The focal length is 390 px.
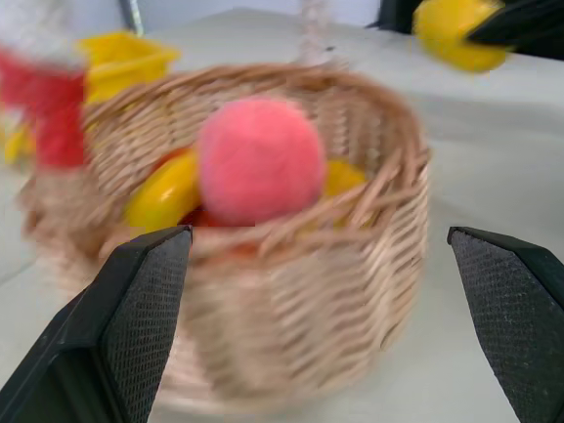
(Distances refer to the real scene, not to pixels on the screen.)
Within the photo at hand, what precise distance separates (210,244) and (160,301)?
44mm

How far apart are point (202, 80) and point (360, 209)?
7.25 inches

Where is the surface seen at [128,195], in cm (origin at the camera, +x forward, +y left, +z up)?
(26.0, 10.3, 1.0)

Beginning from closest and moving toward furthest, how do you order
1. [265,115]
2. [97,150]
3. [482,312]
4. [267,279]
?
1. [482,312]
2. [267,279]
3. [265,115]
4. [97,150]

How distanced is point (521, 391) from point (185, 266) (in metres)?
0.08

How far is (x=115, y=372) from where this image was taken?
0.06 meters

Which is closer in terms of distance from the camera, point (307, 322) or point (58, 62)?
point (58, 62)

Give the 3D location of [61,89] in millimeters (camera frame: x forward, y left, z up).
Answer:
(107, 61, 34)

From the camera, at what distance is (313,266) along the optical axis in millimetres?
136

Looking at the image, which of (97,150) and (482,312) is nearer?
(482,312)

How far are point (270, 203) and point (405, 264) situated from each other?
0.217ft

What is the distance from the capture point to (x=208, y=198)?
0.18m

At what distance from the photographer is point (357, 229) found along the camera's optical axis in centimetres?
13.6

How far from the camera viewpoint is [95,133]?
9.33 inches

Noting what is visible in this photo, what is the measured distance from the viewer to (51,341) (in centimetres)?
6.0

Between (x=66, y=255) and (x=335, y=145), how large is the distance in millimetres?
182

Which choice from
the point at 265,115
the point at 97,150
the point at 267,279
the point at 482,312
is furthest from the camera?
the point at 97,150

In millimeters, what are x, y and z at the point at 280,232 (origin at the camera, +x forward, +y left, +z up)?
(128, 1, -7)

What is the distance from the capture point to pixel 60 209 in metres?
0.12

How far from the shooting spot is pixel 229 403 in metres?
0.17

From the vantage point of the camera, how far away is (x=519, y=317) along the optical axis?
7.3 centimetres

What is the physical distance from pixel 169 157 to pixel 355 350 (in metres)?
0.17
